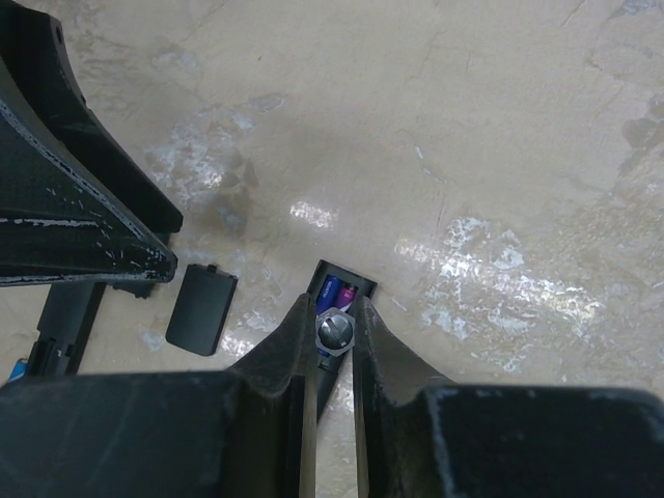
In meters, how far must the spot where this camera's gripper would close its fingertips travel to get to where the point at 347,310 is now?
0.105

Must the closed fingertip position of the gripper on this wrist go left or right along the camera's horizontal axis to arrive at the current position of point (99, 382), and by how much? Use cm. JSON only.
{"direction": "left", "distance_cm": 1.9}

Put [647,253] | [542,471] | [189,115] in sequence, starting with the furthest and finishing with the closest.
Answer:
1. [189,115]
2. [647,253]
3. [542,471]

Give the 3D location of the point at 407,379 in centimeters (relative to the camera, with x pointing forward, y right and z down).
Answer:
(7.6, 1.3, 2.3)

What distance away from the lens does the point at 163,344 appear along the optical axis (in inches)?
11.23

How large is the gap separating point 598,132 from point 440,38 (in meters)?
0.117

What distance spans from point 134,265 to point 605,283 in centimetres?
24.7

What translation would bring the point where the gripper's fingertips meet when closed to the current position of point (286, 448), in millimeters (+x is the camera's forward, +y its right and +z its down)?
(-91, -6, 10)

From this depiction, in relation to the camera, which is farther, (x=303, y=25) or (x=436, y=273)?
(x=303, y=25)

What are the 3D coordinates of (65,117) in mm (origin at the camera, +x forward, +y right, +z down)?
(200, -136, -68)

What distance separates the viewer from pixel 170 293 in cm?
28.9

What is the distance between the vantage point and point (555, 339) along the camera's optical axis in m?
0.234

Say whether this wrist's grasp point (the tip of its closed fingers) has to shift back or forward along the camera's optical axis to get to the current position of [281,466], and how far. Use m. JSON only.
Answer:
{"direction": "back", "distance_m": 0.088}

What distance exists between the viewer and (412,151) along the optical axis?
0.266 metres

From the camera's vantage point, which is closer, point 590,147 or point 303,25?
point 590,147

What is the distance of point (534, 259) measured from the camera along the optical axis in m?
0.242

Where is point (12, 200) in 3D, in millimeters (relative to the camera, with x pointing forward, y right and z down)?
(142, -115, -19)

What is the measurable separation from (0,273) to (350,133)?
20.5cm

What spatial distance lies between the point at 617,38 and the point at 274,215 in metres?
0.243

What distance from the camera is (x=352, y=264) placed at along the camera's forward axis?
26.5 cm

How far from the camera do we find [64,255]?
0.156 m

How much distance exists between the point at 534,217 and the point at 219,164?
0.705ft

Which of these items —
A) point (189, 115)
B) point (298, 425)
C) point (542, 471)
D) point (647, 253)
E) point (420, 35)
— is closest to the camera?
point (542, 471)

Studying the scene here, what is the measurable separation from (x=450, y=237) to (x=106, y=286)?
25.0 centimetres

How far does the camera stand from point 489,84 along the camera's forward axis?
0.261m

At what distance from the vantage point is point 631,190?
23.6cm

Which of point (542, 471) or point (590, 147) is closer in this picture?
point (542, 471)
